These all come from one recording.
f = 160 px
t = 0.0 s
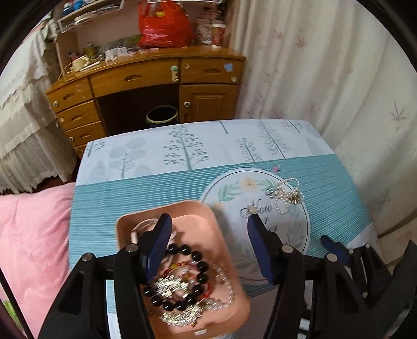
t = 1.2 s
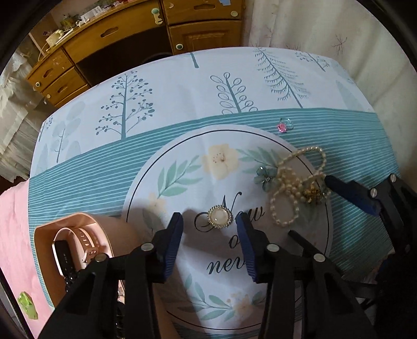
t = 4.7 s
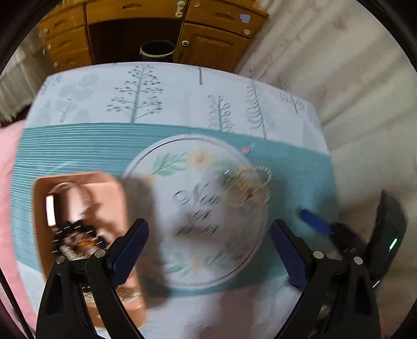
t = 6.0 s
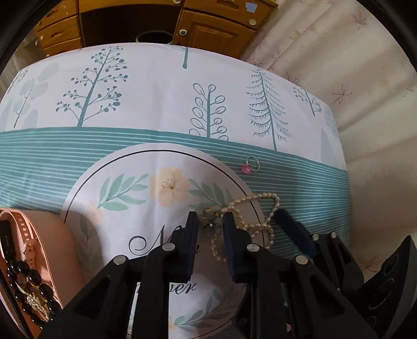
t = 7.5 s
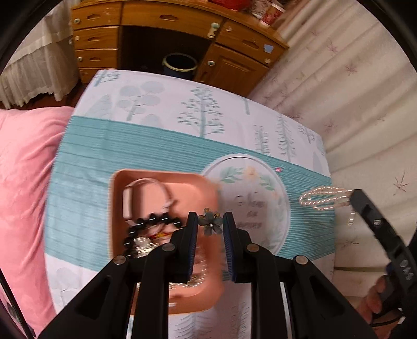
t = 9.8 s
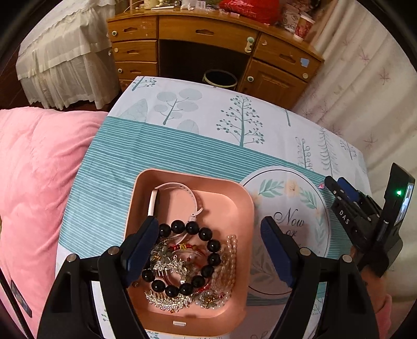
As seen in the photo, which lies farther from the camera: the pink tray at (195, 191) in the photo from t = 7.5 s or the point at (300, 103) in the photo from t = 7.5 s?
The point at (300, 103) in the photo from t = 7.5 s
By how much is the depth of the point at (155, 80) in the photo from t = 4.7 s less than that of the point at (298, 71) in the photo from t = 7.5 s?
29.6 centimeters
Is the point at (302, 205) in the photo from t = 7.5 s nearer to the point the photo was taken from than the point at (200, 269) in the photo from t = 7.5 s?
Nope
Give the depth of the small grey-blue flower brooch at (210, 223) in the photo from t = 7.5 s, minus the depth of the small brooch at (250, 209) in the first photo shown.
-12.4 centimeters
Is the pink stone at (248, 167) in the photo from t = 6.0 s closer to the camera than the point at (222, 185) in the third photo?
Yep
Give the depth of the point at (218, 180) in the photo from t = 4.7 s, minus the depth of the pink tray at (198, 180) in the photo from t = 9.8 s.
3.5 centimeters
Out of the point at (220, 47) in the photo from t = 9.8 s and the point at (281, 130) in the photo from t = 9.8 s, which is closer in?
The point at (281, 130) in the photo from t = 9.8 s
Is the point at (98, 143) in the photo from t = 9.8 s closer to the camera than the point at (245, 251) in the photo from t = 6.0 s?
Nope
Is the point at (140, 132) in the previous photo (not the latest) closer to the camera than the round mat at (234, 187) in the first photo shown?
Yep
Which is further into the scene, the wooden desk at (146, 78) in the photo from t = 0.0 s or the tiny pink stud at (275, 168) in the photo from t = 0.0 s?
The wooden desk
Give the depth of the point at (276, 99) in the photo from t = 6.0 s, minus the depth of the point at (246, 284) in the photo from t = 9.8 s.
6.1 centimeters
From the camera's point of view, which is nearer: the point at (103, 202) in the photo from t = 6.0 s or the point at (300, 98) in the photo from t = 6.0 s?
The point at (103, 202) in the photo from t = 6.0 s
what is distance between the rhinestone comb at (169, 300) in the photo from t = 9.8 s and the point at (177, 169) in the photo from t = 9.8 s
16.9 centimeters
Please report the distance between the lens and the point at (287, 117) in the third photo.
28.7 centimeters
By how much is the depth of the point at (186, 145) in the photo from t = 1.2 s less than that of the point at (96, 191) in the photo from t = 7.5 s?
3.7 centimeters
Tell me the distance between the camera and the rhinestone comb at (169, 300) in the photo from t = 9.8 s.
13.6 centimeters
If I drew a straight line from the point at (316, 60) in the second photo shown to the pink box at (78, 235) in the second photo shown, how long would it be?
44.2 centimeters
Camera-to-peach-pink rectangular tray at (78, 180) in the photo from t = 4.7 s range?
13.7 centimeters
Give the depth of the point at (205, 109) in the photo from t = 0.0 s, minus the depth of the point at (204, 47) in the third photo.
29.2 centimeters
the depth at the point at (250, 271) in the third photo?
19.7 centimeters
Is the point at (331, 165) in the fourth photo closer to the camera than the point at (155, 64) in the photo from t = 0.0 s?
Yep
